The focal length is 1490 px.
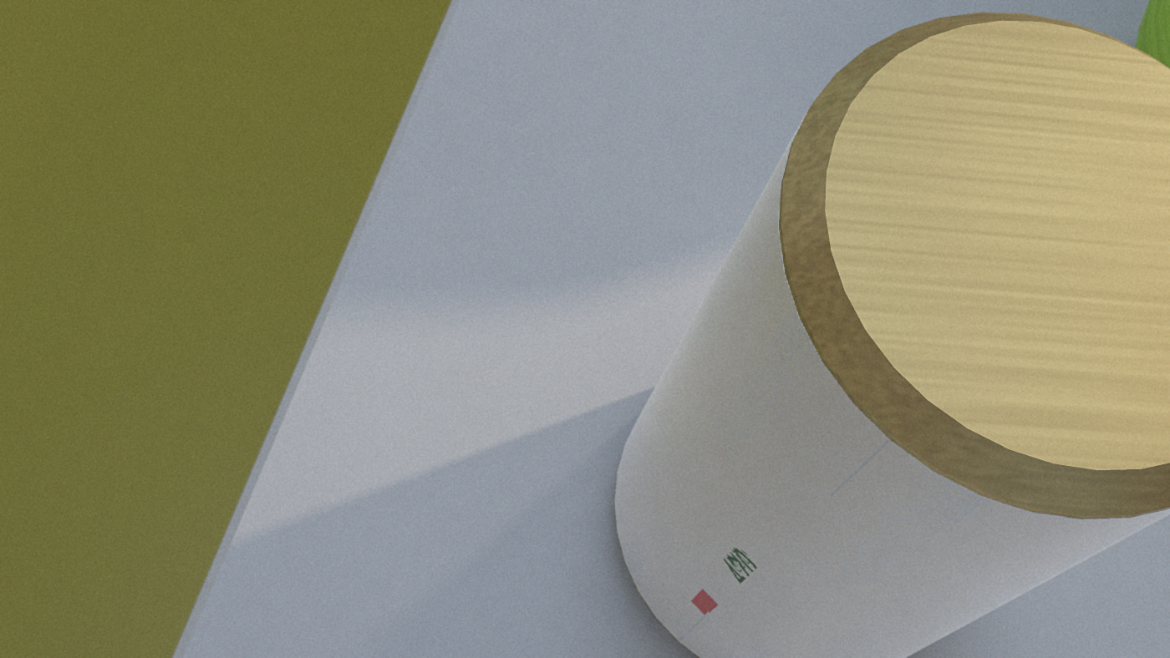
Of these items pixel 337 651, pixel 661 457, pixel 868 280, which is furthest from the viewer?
pixel 337 651

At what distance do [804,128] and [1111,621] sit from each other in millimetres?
154

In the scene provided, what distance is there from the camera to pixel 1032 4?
34.2 cm

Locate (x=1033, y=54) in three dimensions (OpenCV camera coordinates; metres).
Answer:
(0.055, -0.033, 0.182)

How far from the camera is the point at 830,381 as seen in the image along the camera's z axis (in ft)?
0.549

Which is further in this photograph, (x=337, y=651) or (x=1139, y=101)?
(x=337, y=651)

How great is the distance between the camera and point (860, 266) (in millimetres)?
167

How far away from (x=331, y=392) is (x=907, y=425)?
143mm

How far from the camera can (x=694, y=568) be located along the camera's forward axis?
0.778 feet

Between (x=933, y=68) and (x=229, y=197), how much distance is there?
0.921 metres

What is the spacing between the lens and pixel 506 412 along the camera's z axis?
0.284 m

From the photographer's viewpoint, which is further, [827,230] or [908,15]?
[908,15]

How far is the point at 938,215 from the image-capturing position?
17.1 cm

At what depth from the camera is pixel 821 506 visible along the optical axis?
18.8 cm

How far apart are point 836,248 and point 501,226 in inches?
5.50

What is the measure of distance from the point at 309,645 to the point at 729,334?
10.9 cm

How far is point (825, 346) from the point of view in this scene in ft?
0.545

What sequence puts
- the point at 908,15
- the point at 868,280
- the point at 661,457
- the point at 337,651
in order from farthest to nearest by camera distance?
the point at 908,15, the point at 337,651, the point at 661,457, the point at 868,280

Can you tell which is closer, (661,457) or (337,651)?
(661,457)

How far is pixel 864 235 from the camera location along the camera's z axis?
16.8 cm

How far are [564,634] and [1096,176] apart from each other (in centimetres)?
13.4

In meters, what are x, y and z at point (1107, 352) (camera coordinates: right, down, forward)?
(0.059, 0.003, 0.167)

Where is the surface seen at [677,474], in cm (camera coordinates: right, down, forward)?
(1.4, 2.2, 22.8)
